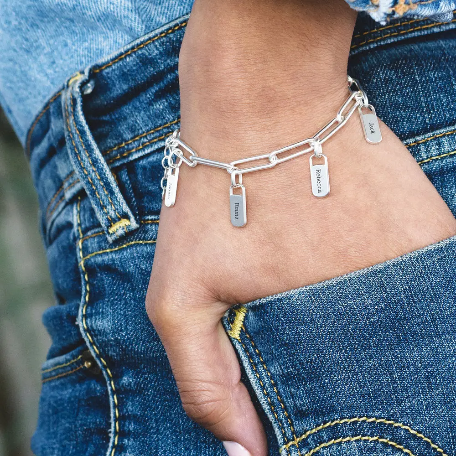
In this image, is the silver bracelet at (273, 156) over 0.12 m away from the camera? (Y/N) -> Y
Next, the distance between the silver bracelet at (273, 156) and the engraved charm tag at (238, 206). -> Roughly 0.019 m
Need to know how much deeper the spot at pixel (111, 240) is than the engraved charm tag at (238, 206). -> Roughly 0.033 m
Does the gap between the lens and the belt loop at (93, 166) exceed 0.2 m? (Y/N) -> Y
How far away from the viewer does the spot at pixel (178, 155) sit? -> Roughly 0.220 m
